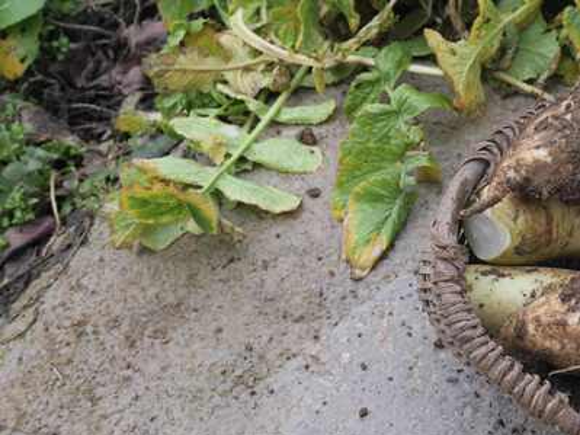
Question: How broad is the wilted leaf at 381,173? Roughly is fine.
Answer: About 0.1 metres, judging by the image.

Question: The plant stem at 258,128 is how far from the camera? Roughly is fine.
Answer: Somewhere near 1.5 metres.

